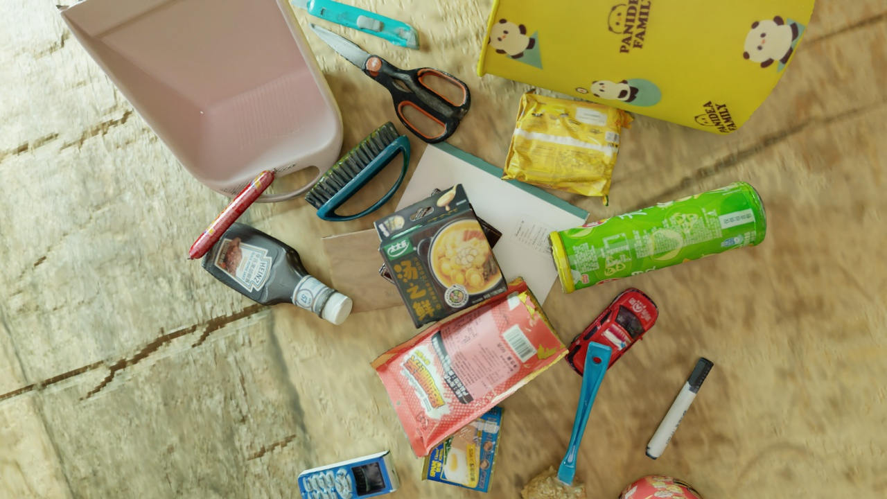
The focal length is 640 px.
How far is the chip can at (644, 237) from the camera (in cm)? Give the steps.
Edge pixels: (554, 263), (764, 207)
Physical span across the line of sight ≈ 23.5 cm
Span in pixels = √((764 − 554)² + (263 − 207)²) = 217 px
Depth = focal length × physical span / span in pixels = 640 × 23.5 / 217 = 69.3 cm
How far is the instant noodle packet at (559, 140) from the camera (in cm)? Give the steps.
Edge pixels: (513, 131), (616, 158)
Physical span across the line of sight ≈ 12.0 cm
Span in pixels = √((616 − 513)² + (158 − 131)²) = 106 px
Depth = focal length × physical span / span in pixels = 640 × 12.0 / 106 = 72.5 cm
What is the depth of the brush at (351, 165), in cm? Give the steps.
Edge pixels: (319, 217), (408, 139)
Physical span across the line of sight ≈ 14.1 cm
Span in pixels = √((408 − 319)² + (217 − 139)²) = 118 px
Depth = focal length × physical span / span in pixels = 640 × 14.1 / 118 = 76.5 cm
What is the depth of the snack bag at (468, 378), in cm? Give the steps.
Edge pixels: (395, 410), (547, 318)
Physical span across the line of sight ≈ 19.9 cm
Span in pixels = √((547 − 395)² + (410 − 318)²) = 178 px
Depth = focal length × physical span / span in pixels = 640 × 19.9 / 178 = 71.6 cm
